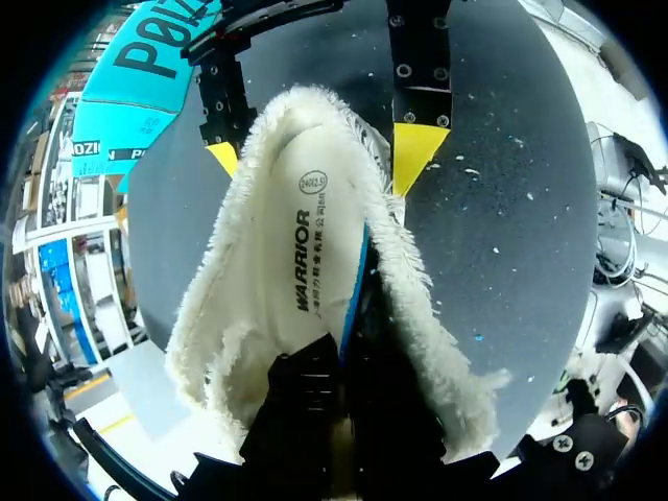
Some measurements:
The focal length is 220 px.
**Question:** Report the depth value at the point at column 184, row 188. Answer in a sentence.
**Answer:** The range from the camera to the point at column 184, row 188 is 167 millimeters.

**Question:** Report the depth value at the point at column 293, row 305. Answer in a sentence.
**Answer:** The range from the camera to the point at column 293, row 305 is 102 millimeters.

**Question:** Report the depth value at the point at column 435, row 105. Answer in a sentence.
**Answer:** The range from the camera to the point at column 435, row 105 is 54 millimeters.

